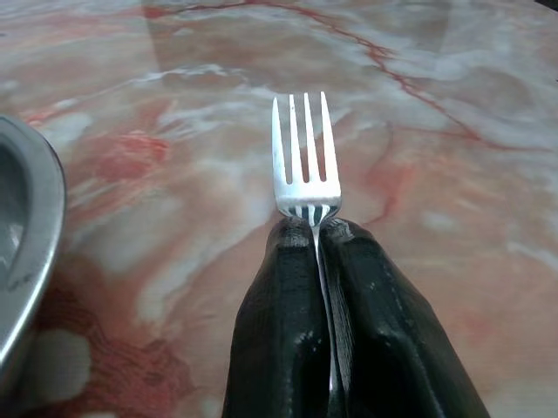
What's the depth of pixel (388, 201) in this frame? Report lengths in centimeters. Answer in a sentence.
In this image, the depth of pixel (388, 201) is roughly 15 cm.
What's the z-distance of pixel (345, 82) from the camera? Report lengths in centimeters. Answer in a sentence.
The range from the camera to pixel (345, 82) is 23 cm.
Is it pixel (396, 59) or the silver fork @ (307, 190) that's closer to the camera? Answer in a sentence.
Of pixel (396, 59) and the silver fork @ (307, 190), the lower depth value goes to the silver fork @ (307, 190).
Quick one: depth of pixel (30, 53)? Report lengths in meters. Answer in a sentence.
From where the picture was taken, pixel (30, 53) is about 0.30 m away.
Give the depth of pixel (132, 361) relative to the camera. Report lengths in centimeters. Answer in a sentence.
The distance from the camera to pixel (132, 361) is 10 cm.
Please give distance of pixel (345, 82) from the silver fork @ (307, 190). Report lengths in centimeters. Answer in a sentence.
From pixel (345, 82) to the silver fork @ (307, 190) it is 13 cm.
